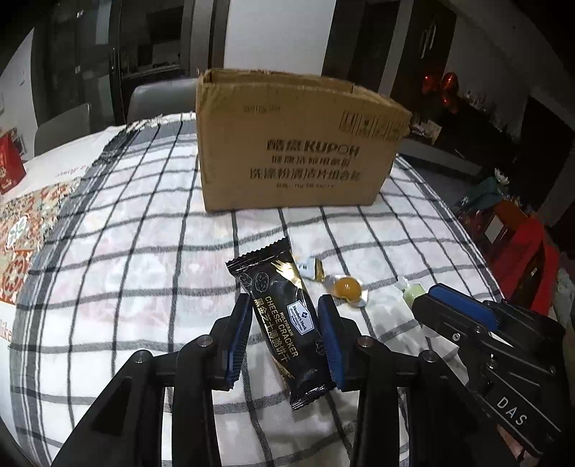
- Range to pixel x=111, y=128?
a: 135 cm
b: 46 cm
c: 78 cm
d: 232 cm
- b
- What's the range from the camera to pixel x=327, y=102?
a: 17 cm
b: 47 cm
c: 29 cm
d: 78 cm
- a
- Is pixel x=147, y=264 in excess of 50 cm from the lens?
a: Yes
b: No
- b
